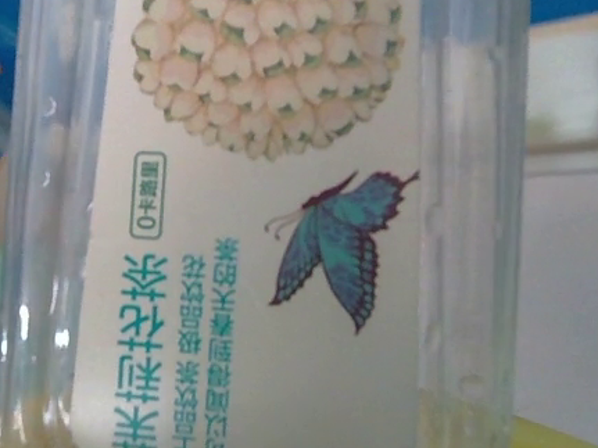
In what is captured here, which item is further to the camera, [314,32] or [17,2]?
[17,2]

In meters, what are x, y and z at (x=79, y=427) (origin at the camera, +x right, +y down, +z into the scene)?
(-0.027, 0.025, 0.064)

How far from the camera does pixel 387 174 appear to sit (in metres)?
0.070

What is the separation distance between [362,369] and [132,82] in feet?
0.150

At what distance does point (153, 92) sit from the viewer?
0.067 metres

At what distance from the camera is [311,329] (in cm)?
6.7

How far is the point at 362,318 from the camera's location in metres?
0.068

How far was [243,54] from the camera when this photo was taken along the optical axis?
0.222ft

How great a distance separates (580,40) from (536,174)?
0.124m

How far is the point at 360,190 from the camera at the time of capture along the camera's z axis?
6.9 cm

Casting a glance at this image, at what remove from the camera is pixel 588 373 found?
0.404 m

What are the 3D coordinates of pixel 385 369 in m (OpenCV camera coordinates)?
(0.010, 0.018, 0.068)

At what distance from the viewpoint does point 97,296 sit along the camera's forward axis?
0.065m

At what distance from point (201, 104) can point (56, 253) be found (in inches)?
1.04

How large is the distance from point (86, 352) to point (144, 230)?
0.017 meters

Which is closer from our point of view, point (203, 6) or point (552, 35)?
point (203, 6)

